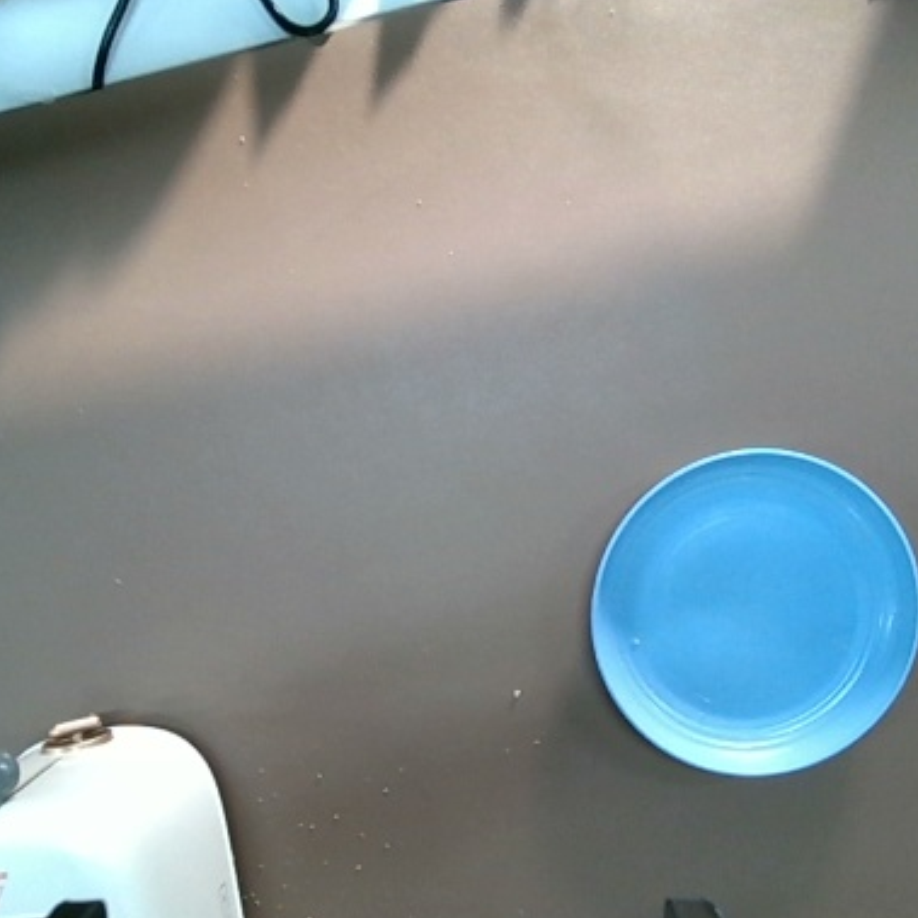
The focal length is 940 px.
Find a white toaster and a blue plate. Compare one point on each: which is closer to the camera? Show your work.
White toaster: pixel (141, 897), depth ≈ 44.4 cm
Blue plate: pixel (754, 609), depth ≈ 57.7 cm
Depths: 44.4 < 57.7
Answer: white toaster
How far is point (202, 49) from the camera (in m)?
0.56
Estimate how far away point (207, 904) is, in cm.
52.3
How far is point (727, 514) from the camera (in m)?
0.57
